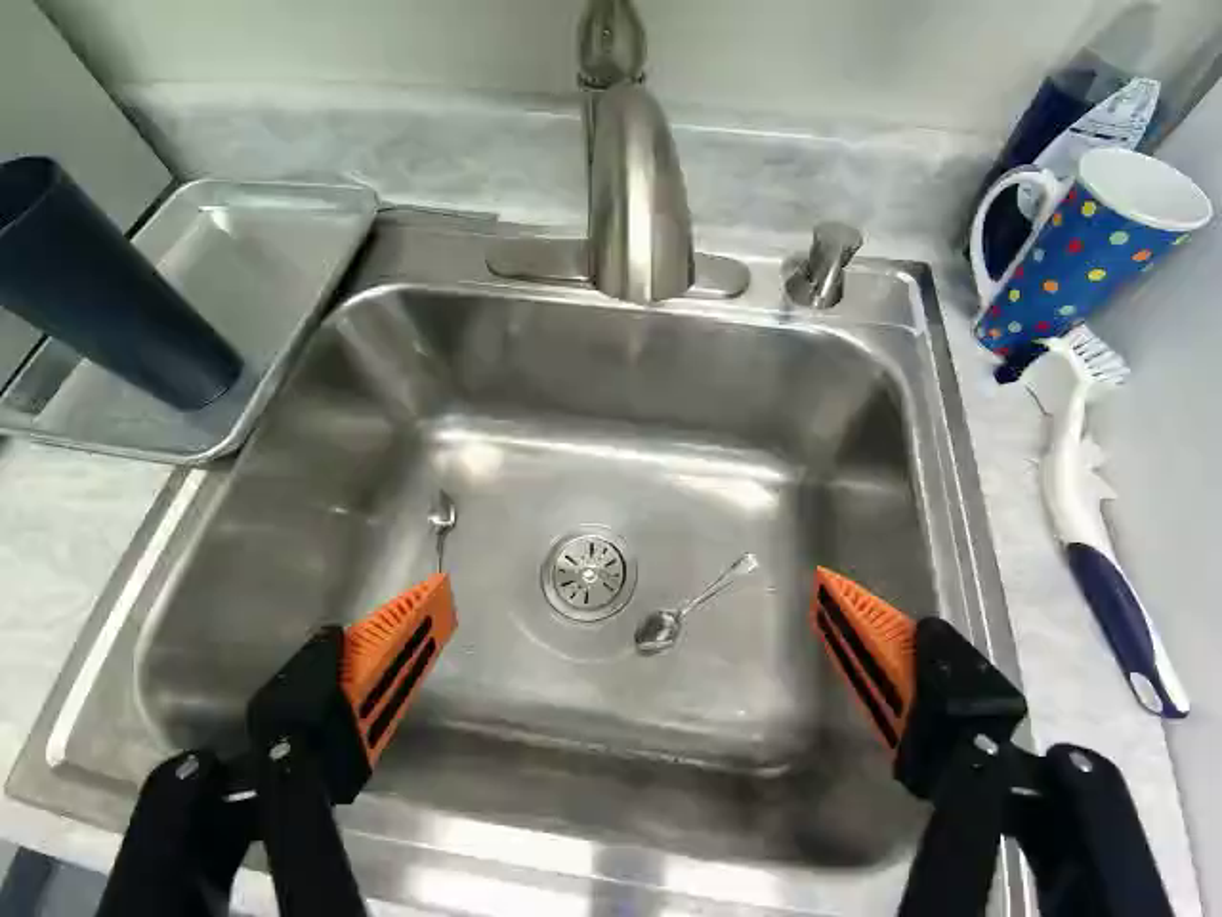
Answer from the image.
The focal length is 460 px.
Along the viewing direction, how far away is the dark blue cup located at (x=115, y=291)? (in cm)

26.1cm

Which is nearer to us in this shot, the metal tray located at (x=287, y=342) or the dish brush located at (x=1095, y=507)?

The dish brush

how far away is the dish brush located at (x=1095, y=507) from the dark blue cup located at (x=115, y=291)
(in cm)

65.0cm

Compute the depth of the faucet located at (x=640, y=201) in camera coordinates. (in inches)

7.6in

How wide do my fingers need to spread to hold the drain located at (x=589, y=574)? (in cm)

10.7cm

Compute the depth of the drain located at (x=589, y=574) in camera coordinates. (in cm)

52.5cm

